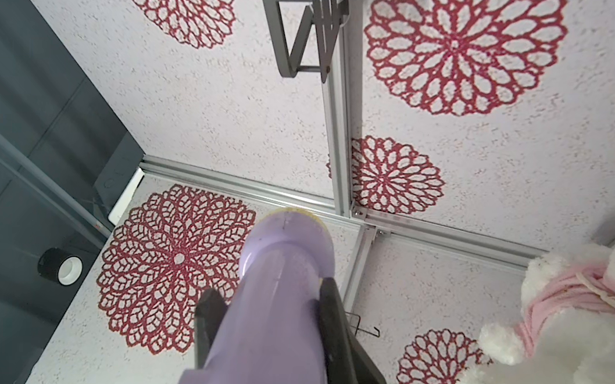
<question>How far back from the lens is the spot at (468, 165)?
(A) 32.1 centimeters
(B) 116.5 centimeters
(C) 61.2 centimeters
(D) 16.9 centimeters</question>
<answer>(C)</answer>
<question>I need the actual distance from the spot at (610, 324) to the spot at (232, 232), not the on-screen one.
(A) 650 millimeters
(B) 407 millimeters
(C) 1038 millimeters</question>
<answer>(A)</answer>
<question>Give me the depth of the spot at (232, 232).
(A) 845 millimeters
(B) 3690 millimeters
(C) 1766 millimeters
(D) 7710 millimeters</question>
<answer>(A)</answer>
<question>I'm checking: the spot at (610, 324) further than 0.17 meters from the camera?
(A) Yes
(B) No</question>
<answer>(A)</answer>
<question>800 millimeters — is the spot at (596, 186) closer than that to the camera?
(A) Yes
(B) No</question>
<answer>(A)</answer>
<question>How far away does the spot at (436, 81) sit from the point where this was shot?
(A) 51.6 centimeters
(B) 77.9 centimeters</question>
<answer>(A)</answer>
